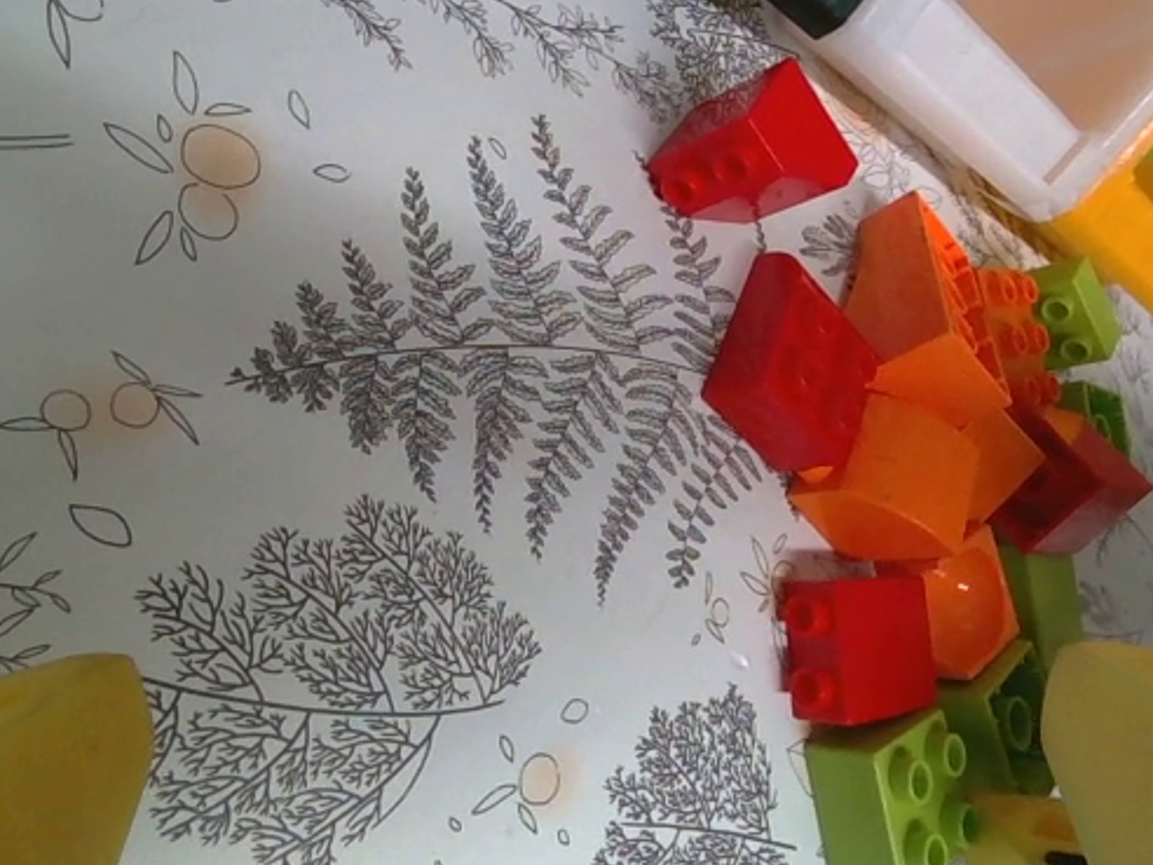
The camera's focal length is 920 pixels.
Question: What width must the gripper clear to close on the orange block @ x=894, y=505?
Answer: About 4.1 cm.

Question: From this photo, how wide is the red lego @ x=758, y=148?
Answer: About 4.3 cm.

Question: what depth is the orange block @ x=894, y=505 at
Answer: About 21.2 cm.

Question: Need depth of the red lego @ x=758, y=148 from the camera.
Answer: About 19.8 cm.

